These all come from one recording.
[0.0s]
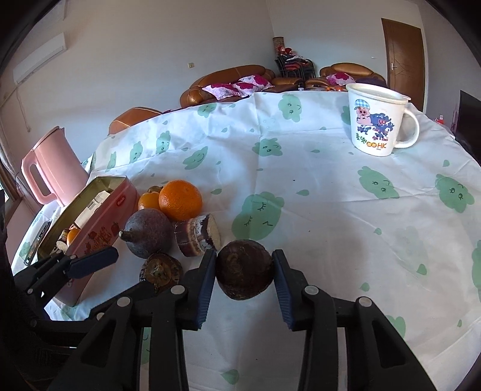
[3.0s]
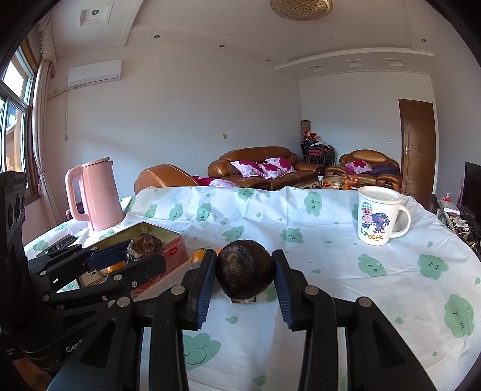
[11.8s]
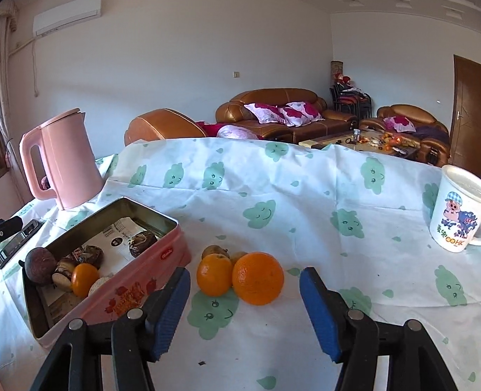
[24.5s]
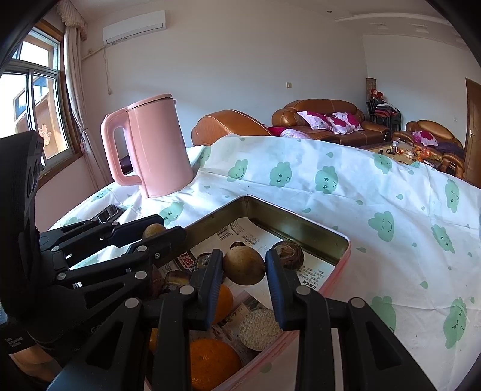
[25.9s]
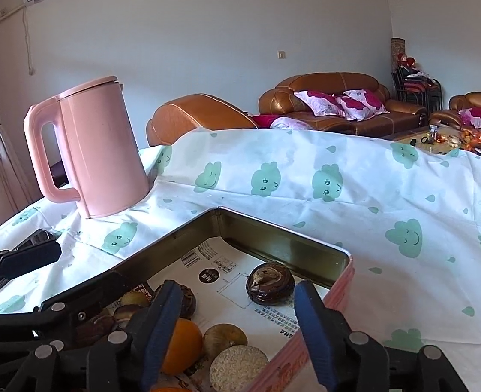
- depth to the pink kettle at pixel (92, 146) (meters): 0.35
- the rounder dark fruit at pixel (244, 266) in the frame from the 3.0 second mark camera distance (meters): 0.10
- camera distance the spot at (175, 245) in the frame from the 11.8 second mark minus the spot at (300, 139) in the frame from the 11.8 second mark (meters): -2.18
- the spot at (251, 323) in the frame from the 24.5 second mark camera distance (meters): 0.12
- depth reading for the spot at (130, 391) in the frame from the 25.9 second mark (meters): 0.06
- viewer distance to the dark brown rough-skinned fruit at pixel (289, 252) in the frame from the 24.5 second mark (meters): 0.18
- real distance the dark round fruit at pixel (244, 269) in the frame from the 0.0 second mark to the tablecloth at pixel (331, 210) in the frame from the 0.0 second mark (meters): 0.11
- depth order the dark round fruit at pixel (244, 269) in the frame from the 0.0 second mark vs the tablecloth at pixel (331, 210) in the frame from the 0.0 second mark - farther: tablecloth
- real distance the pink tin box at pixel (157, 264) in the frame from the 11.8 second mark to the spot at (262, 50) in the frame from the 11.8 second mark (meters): 3.47
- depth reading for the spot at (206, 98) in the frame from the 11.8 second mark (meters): 2.59
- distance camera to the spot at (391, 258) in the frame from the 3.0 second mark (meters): 0.24
